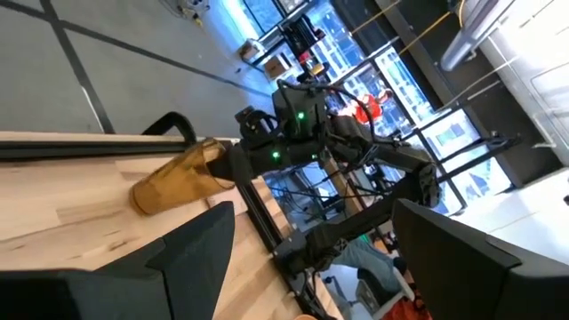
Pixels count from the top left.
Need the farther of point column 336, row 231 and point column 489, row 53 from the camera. Point column 489, row 53, I'd say.
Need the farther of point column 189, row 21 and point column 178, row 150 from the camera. Point column 189, row 21, I'd say.
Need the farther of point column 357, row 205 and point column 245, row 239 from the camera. Point column 357, row 205, I'd say.
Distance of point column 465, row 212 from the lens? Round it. Approximately 4.4 meters.
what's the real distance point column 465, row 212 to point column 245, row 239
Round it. Somewhere around 4.7 meters.
